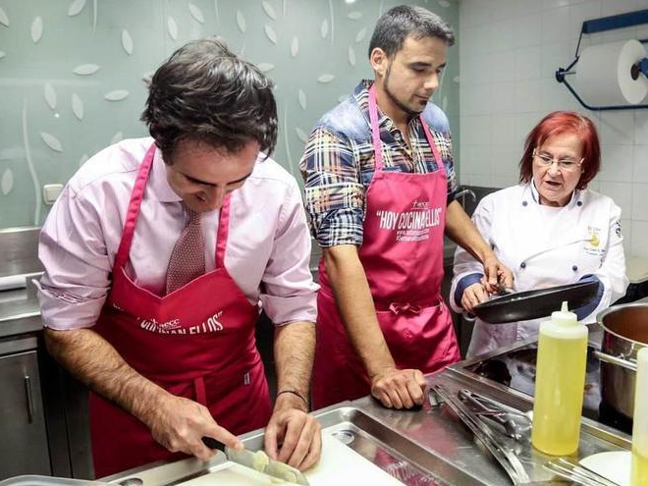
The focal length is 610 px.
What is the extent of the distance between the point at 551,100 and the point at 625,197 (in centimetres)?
62

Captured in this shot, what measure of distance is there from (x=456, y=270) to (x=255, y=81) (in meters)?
1.07

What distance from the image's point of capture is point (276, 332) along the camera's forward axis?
1.40m

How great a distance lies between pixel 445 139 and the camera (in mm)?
1804

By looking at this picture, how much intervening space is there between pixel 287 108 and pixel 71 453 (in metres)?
1.75

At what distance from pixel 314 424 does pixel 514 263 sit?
44.4 inches

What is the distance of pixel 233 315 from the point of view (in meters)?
1.32

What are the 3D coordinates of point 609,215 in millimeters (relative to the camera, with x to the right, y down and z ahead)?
(898, -87, 1867)

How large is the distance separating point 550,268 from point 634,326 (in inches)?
30.8

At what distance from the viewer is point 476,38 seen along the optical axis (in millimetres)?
3434

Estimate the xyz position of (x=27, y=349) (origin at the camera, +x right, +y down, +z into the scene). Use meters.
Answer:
(-0.96, 0.35, 2.03)

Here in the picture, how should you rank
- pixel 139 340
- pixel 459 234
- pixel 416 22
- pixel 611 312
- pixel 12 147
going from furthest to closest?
pixel 12 147
pixel 459 234
pixel 416 22
pixel 139 340
pixel 611 312

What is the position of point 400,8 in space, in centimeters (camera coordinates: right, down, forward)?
(20, -62, 159)

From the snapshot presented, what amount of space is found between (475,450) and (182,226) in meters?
0.70

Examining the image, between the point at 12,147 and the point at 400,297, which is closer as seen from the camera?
the point at 400,297

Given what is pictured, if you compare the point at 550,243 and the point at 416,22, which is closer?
the point at 416,22

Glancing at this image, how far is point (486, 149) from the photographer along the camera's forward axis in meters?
3.44

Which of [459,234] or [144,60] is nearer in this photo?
[459,234]

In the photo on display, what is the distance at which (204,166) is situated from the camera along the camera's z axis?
1.02 meters

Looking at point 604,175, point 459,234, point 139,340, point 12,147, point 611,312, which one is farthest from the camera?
point 604,175

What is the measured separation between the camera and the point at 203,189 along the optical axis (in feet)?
3.54

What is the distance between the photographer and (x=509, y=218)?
77.7 inches

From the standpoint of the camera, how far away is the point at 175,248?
1233mm
